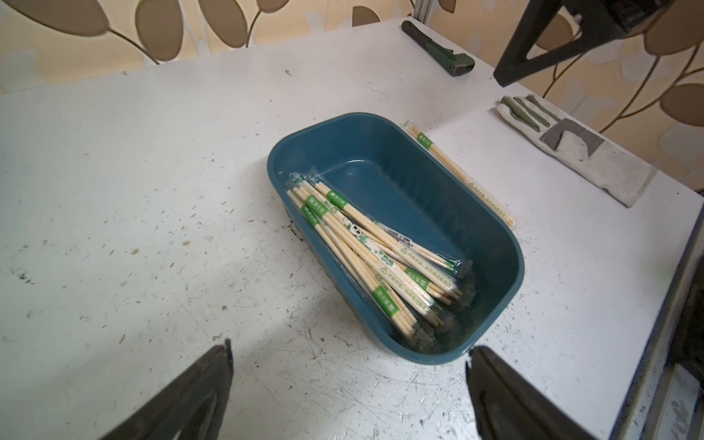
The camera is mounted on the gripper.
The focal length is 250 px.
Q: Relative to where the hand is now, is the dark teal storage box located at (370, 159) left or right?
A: right
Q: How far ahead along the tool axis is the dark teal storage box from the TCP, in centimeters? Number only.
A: 29.1
